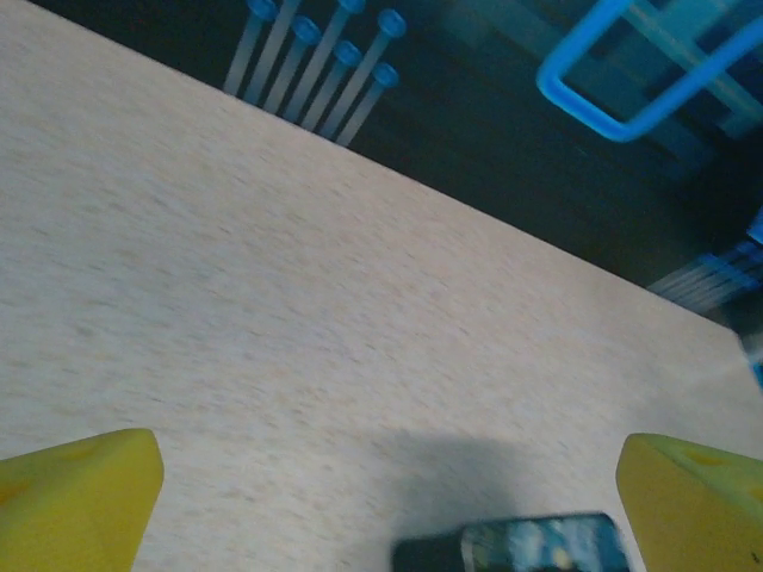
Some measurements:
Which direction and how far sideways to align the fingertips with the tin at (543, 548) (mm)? right 86
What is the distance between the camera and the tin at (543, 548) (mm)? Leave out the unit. 252
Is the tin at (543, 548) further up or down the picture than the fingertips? down
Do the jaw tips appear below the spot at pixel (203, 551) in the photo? no
